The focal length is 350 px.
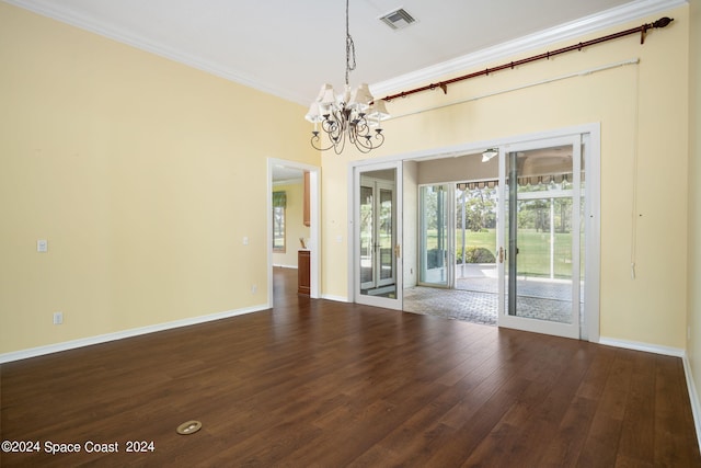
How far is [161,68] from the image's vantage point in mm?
4645

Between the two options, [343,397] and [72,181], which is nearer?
[343,397]

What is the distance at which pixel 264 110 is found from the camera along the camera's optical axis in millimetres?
5879

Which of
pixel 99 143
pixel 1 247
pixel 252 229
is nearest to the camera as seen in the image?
pixel 1 247

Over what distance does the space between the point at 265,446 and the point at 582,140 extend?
4535 millimetres

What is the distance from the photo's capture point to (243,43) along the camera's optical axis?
14.8ft

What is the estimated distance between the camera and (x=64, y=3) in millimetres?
3713

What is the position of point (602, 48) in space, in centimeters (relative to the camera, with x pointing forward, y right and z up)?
(397, 289, 212)

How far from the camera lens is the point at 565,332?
4184mm

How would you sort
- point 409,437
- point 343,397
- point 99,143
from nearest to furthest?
point 409,437
point 343,397
point 99,143

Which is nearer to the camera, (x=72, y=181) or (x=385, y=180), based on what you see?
(x=72, y=181)

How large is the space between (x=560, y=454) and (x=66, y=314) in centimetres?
479

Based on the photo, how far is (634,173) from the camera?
377 centimetres

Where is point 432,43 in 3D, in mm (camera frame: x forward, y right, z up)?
(4547, 1070, 2498)

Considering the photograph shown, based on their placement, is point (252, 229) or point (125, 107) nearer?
point (125, 107)

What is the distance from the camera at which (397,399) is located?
2701 mm

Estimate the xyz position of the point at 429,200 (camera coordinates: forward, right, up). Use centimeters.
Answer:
(852, 195, 83)

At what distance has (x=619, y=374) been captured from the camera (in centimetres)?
316

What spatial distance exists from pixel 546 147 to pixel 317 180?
3.97 m

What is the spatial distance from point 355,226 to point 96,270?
12.8 feet

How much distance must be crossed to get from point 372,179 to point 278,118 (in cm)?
197

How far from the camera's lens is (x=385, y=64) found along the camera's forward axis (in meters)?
5.16

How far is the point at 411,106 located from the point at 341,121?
2280 millimetres
